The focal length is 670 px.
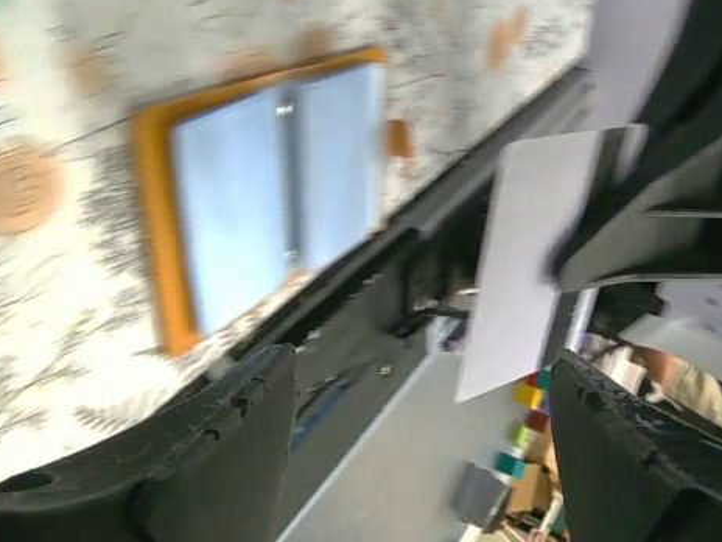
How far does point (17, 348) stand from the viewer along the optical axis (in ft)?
0.75

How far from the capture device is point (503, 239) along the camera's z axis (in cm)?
18.0

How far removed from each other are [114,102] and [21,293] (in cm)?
6.9

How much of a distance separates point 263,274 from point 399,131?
0.12 metres

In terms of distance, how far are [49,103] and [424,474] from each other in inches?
19.73

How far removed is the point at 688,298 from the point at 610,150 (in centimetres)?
29.7

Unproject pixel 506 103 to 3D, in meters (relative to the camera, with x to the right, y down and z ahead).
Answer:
(0.118, -0.135, 0.530)

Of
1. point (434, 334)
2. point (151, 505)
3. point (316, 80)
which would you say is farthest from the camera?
point (434, 334)

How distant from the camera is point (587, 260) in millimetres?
195

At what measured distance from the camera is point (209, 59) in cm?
26.0

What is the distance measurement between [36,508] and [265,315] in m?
0.28

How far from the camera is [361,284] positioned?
0.41 m

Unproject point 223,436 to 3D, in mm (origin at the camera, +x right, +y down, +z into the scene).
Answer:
(-19, 24, 98)

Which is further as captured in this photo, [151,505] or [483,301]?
[483,301]

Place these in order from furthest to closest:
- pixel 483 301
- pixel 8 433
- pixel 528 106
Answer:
pixel 528 106
pixel 8 433
pixel 483 301

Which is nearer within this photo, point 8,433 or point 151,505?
point 151,505

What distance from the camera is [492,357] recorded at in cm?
20.5

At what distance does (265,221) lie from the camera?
30.7 centimetres

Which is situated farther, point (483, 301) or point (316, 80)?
point (316, 80)

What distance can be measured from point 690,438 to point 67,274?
0.21m

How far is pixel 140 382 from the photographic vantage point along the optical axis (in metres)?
0.28

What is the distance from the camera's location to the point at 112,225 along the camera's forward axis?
0.805ft

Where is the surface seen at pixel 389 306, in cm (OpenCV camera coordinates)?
(2.0, 2.3, 44.9)
